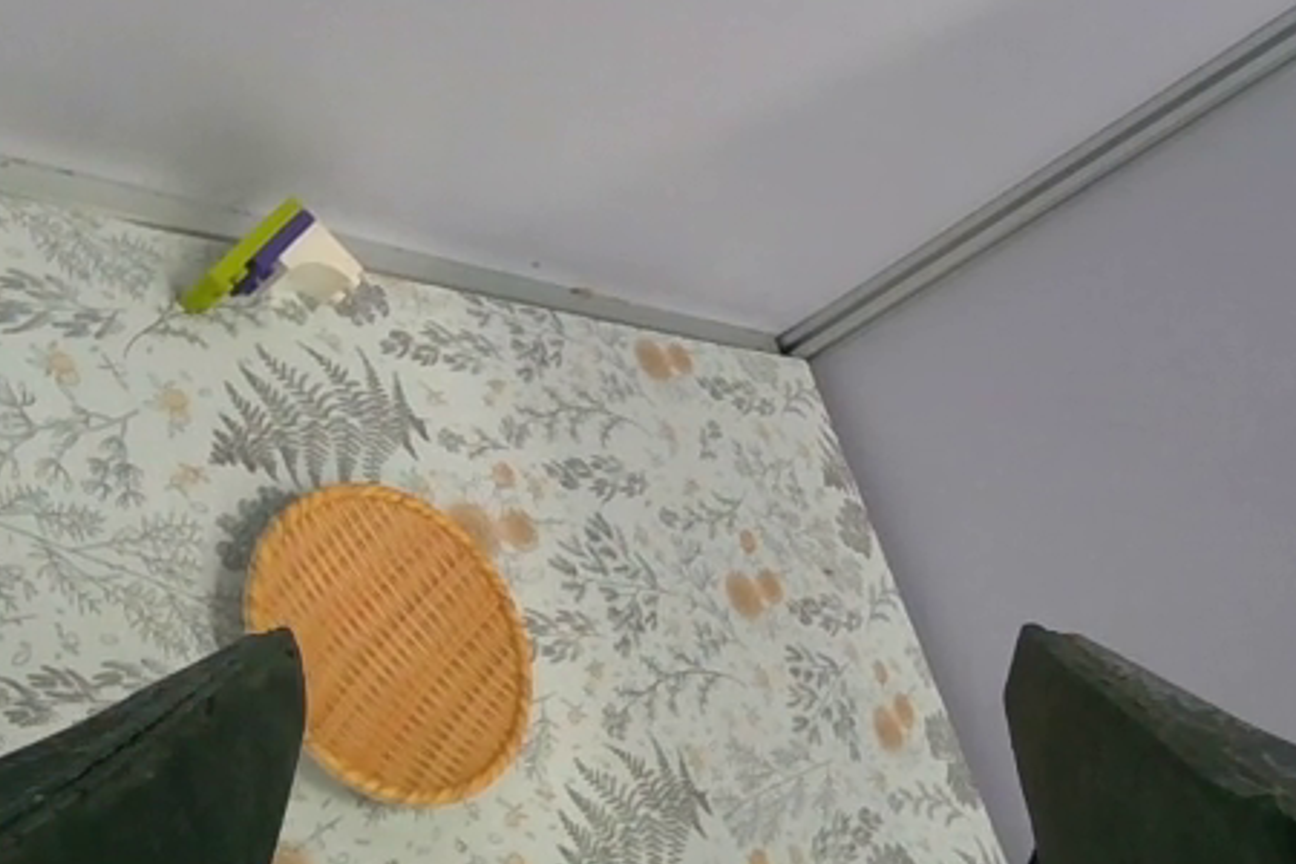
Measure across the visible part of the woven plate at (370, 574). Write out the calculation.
Real span: about 17.7 cm
Edge pixels: (323, 491), (468, 795)
Span in the image = sqrt((468 - 323)^2 + (795 - 491)^2) = 337 px
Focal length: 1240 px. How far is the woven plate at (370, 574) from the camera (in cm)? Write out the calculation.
Depth = focal length * real span / span in the image = 1240 * 17.7 / 337 = 65.1 cm
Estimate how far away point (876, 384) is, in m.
1.185
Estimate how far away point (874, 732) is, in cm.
99.9
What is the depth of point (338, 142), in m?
0.716
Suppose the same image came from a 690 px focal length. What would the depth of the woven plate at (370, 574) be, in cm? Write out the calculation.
Depth = focal length * real span / span in the image = 690 * 17.7 / 337 = 36.2 cm
